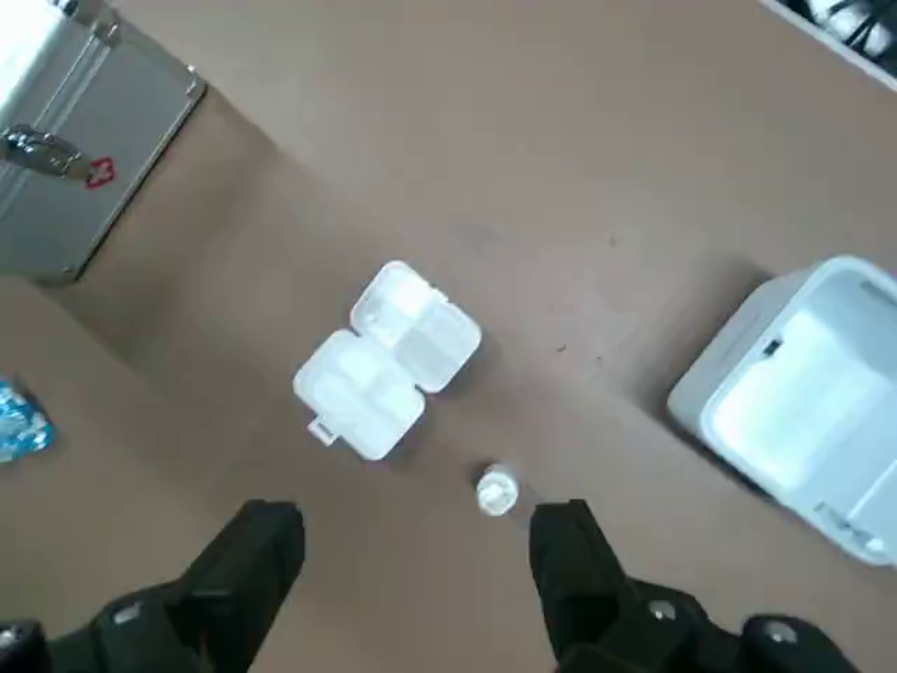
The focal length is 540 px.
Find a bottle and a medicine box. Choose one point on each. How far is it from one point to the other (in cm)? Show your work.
Bottle: at (496, 490), depth ≈ 43.7 cm
Medicine box: at (386, 380), depth ≈ 48.7 cm
Offset in the image plane ≈ 12.7 cm
Depth offset = 48.7 - 43.7 = 5.0 cm
Straight-line distance = sqrt(offset in the image plane^2 + depth offset^2) = sqrt(12.7^2 + 5.0^2) = 13.6 cm
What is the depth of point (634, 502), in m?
0.468
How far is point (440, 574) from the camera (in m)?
0.495
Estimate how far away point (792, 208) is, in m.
0.446
